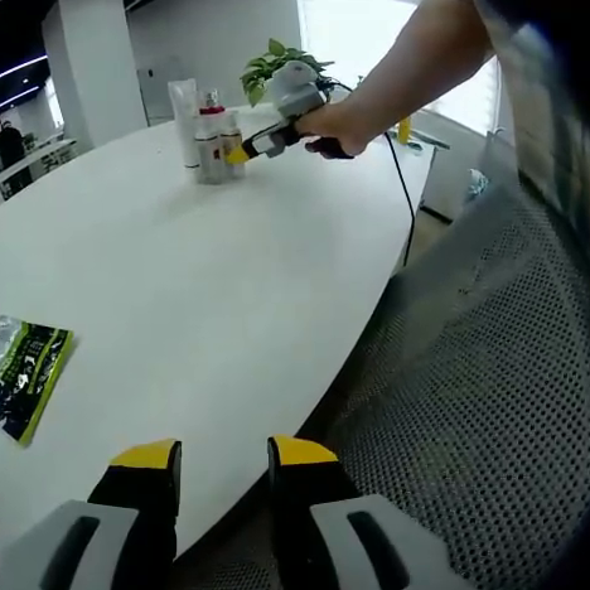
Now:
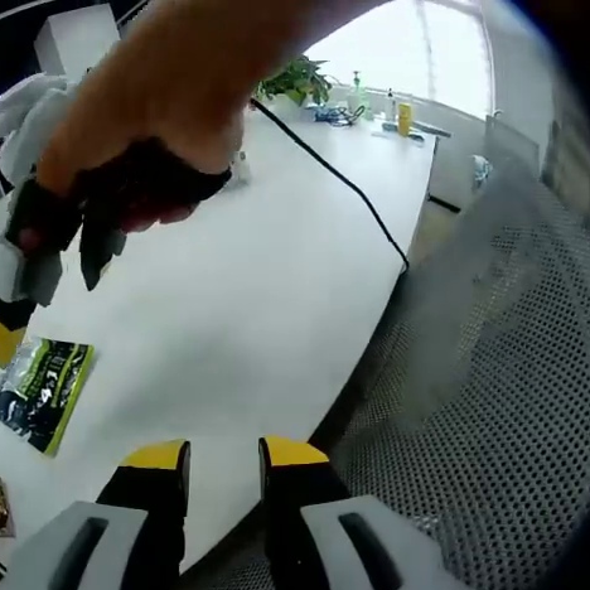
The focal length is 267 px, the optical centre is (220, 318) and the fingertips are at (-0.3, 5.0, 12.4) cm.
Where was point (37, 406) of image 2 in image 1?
[13, 392]
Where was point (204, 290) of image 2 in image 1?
[189, 282]
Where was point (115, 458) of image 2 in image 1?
[100, 454]
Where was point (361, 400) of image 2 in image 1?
[347, 393]
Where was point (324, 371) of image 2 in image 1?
[310, 365]
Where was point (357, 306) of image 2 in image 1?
[348, 305]
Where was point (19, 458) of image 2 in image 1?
out of view
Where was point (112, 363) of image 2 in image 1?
[92, 349]
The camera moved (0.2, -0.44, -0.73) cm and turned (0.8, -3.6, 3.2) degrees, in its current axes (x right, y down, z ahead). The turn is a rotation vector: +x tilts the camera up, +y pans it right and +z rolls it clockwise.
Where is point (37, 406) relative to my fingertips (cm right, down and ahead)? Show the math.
Same point in image 1: (13, 392)
Lens distortion: too large to triangulate
Depth ≈ 20.9 cm
Right of the camera ≈ -18.3 cm
Down from the camera ≈ 8.8 cm
From the fingertips = (right, down, depth) - fingertips = (-18.3, 8.8, 20.9) - (-0.3, 5.0, 12.4) = (-18.0, 3.8, 8.5) cm
Is that point where the fingertips would close? no
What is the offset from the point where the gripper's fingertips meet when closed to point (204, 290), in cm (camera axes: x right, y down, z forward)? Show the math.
Same point in image 1: (189, 282)
Lens distortion: small
Corrected for the turn = (189, 282) rotated by (-0.8, 3.6, -3.2) degrees = (204, 287)
Shift in y = 287 - 290 = -3 px, too small to triangulate
Depth ≈ 26.3 cm
Right of the camera = (x - centre x) · depth / focal length = (204 - 220) · 26.3 / 267 = -1.6 cm
Down from the camera = (y - centre y) · depth / focal length = (290 - 318) · 26.3 / 267 = -2.8 cm
From the fingertips = (right, down, depth) - fingertips = (-1.6, -2.8, 26.3) - (-0.3, 5.0, 12.4) = (-1.3, -7.8, 13.9) cm
Is that point where the fingertips would close? no
